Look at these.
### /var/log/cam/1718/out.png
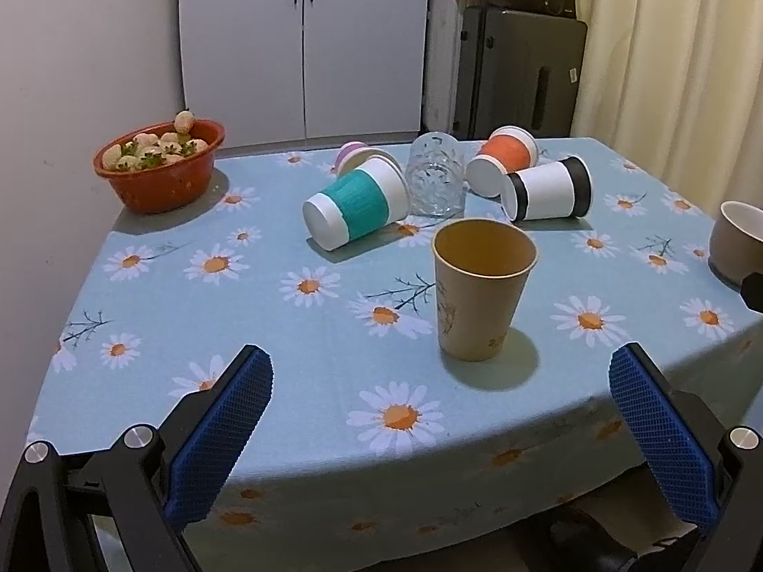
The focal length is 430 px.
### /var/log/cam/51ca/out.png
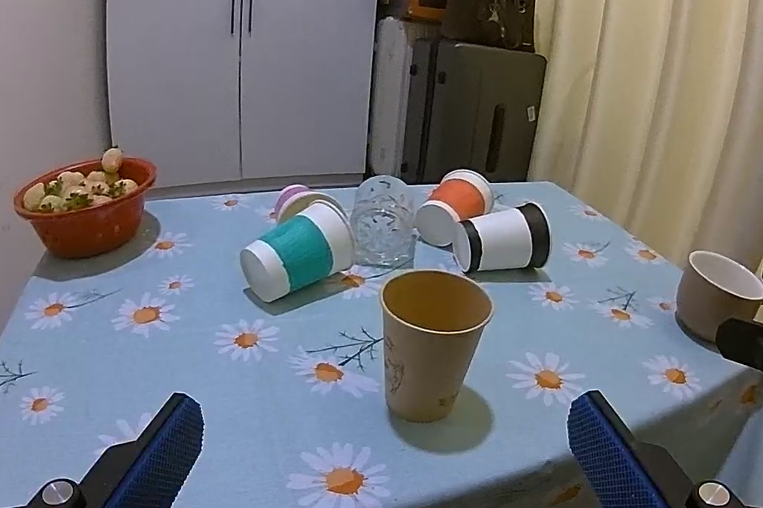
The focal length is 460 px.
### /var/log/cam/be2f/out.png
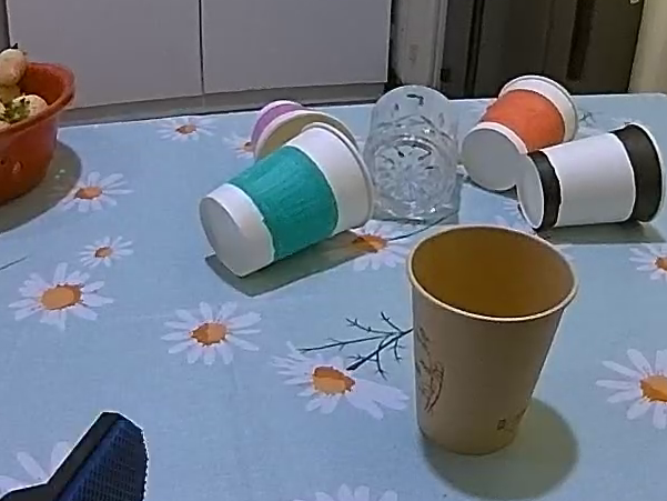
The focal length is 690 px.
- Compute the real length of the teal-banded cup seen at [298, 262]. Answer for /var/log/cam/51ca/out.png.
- around 4.1 inches
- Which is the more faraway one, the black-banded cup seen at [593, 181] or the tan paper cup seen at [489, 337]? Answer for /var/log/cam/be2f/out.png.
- The farther one is the black-banded cup.
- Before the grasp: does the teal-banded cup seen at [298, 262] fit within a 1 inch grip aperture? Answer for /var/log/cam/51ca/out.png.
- No
